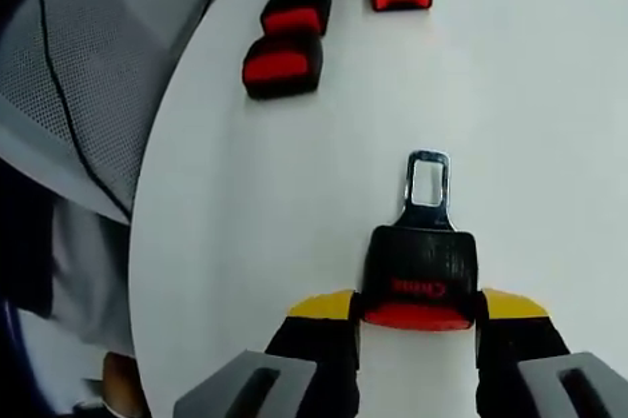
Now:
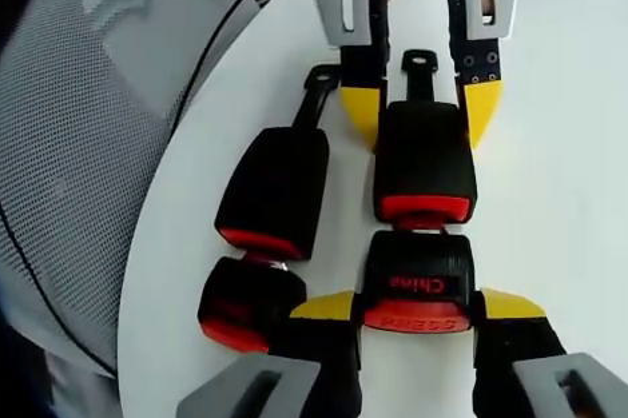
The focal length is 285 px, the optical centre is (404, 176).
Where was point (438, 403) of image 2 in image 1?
[418, 110]
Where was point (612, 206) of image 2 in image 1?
[533, 19]
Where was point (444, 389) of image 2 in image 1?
[420, 100]
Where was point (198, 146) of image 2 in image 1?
[224, 21]
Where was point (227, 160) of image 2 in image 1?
[251, 19]
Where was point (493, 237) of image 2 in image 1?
[440, 24]
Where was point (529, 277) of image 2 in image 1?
[470, 42]
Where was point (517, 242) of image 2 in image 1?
[458, 27]
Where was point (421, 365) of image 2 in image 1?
[401, 86]
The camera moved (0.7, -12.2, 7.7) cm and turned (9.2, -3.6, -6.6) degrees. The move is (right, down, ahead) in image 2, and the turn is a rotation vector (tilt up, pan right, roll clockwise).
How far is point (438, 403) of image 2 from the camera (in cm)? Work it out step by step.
In image 1: (418, 110)
Lens distortion: too large to triangulate
Depth ≈ 10.6 cm
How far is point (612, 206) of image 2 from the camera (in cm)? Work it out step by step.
In image 1: (533, 19)
Lens distortion: too large to triangulate
Depth ≈ 16.5 cm
